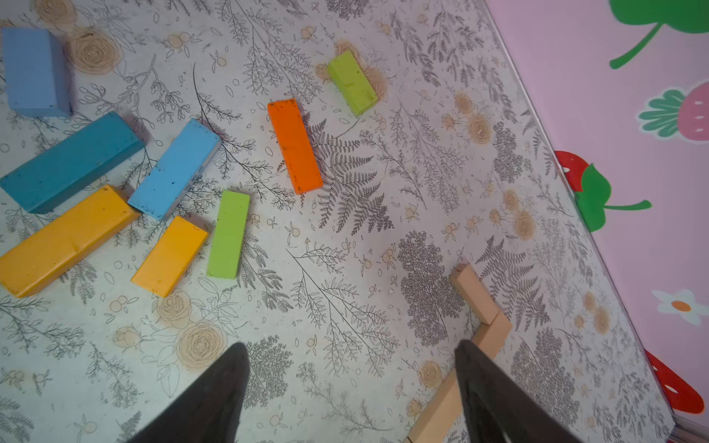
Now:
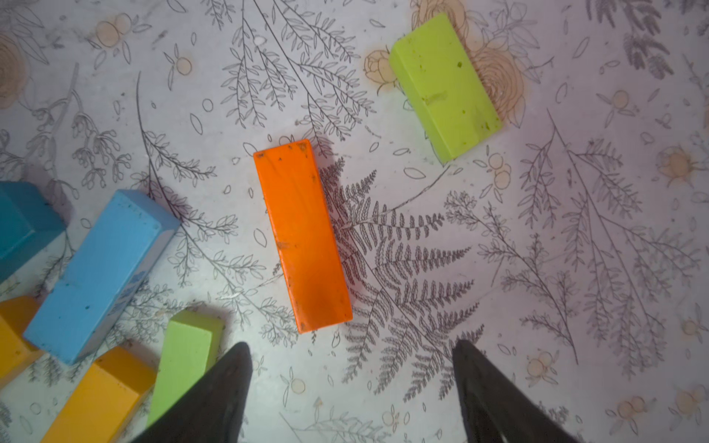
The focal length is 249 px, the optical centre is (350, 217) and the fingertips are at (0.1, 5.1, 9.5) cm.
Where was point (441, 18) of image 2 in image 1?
[348, 52]
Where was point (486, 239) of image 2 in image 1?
[379, 152]
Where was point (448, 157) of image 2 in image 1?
[359, 112]
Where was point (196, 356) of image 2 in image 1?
[241, 209]
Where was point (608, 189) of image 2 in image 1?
[425, 130]
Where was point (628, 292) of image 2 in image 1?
[440, 175]
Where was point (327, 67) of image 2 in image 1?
[298, 69]
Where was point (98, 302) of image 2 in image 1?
[179, 180]
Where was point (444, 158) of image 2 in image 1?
[357, 114]
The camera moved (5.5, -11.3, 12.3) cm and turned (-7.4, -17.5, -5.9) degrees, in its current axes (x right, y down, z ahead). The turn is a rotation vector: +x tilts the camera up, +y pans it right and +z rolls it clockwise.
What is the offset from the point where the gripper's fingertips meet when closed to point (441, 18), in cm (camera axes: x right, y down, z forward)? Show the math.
Match in image 1: (348, 52)
Lens distortion: small, but non-square pixels can throw off triangulation
Depth ~ 12.0 cm
Right of the camera ~ 4.4 cm
Down from the camera ~ -8.9 cm
From the fingertips = (right, down, depth) - fingertips = (4.4, -8.9, 12.0) - (0.1, 5.1, 9.5) = (4.3, -14.0, 2.5) cm
Between the fingers? no
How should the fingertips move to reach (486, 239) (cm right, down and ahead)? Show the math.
Match in image 1: (379, 152)
Lens distortion: small, but non-square pixels can throw off triangulation
Depth ~ 14.2 cm
Right of the camera = (x - centre x) * depth / focal length = (486 - 350) * 14.2 / 249 = 7.8 cm
Down from the camera = (y - centre y) * depth / focal length = (239 - 217) * 14.2 / 249 = 1.3 cm
From the fingertips = (right, down, depth) - fingertips = (7.8, 1.3, 14.2) - (0.1, 5.1, 9.5) = (7.7, -3.8, 4.7) cm
Between the fingers? no
